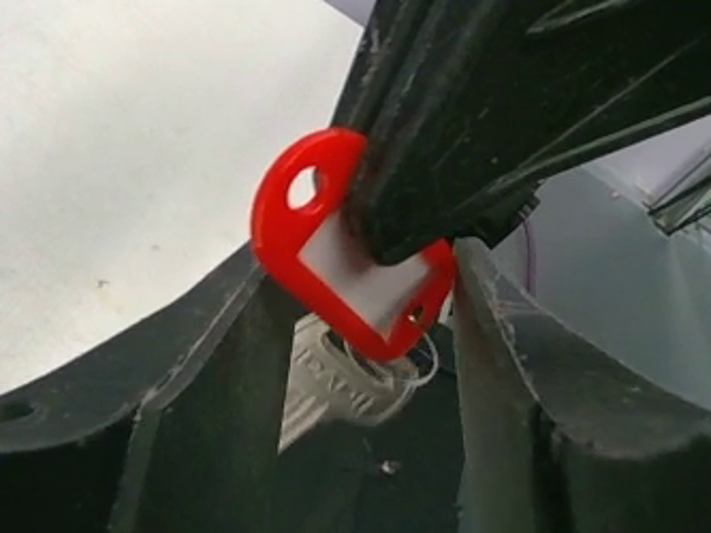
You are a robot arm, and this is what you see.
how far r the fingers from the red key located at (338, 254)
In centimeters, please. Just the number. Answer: 3.4
